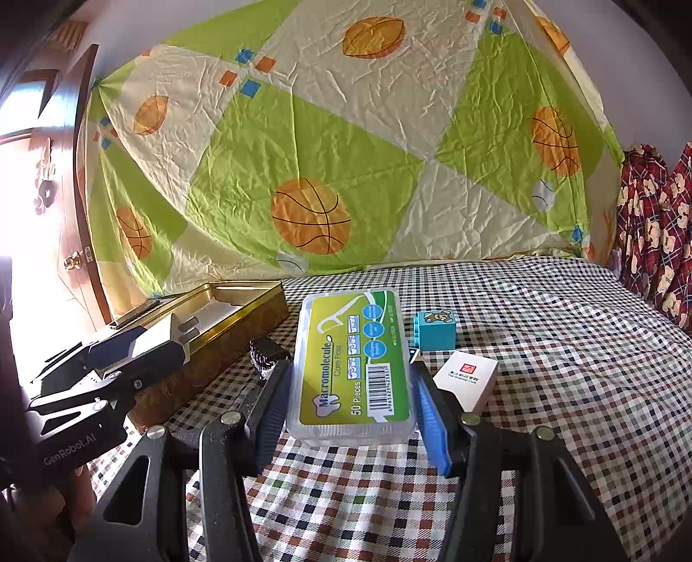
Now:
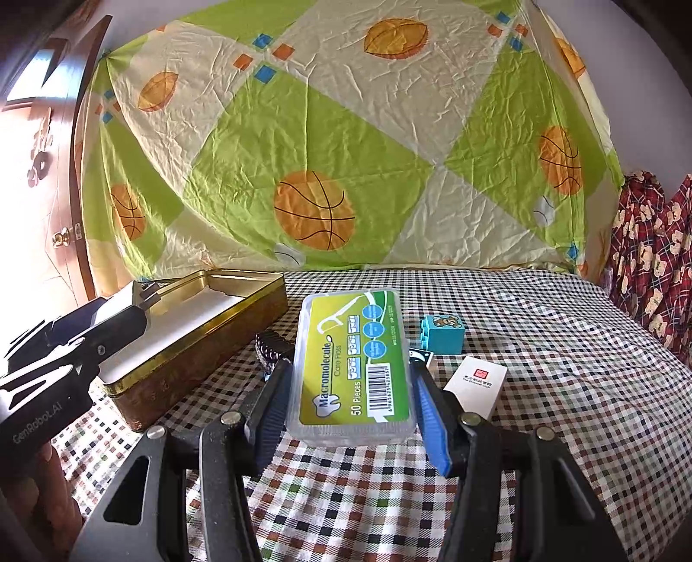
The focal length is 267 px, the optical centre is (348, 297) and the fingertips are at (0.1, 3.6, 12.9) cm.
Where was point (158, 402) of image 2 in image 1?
[162, 406]
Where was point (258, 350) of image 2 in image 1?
[252, 355]
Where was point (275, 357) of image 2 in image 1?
[264, 362]
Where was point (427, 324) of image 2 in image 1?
[418, 320]
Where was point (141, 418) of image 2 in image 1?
[147, 423]
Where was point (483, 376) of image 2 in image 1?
[470, 371]
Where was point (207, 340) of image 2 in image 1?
[208, 347]
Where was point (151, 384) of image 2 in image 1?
[155, 390]
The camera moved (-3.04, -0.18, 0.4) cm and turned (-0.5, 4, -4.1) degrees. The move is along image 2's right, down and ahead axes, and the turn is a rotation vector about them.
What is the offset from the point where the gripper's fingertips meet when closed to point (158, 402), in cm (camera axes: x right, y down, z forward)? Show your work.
In image 1: (162, 406)
Lens distortion: too large to triangulate
Depth ≈ 17.5 cm
Right of the camera ≈ -16.6 cm
Down from the camera ≈ 9.1 cm
Offset = (right, down, depth) - fingertips = (-16.6, 9.1, 17.5) - (0.1, 3.6, 12.9) = (-16.7, 5.5, 4.6) cm
Between the fingers? no
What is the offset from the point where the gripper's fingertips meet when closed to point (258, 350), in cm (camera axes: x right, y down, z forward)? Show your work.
In image 1: (252, 355)
Lens distortion: too large to triangulate
Depth ≈ 22.4 cm
Right of the camera ≈ -8.0 cm
Down from the camera ≈ 4.7 cm
Offset = (right, down, depth) - fingertips = (-8.0, 4.7, 22.4) - (0.1, 3.6, 12.9) = (-8.1, 1.1, 9.5) cm
Between the fingers? no
